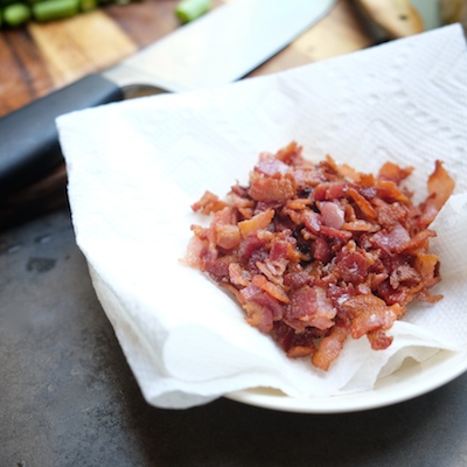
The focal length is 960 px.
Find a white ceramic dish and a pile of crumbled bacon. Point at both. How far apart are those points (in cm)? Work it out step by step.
White ceramic dish: at (389, 384), depth ≈ 41.8 cm
Pile of crumbled bacon: at (321, 250), depth ≈ 45.2 cm
Difference in the image plane ≈ 6.4 cm
Depth difference = 45.2 − 41.8 = 3.4 cm
Straight-line distance = √(difference in the image plane² + depth difference²) = √(6.4² + 3.4²) = 7.2 cm
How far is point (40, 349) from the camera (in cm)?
47.9
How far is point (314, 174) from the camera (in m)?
0.484
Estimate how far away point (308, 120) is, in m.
0.529
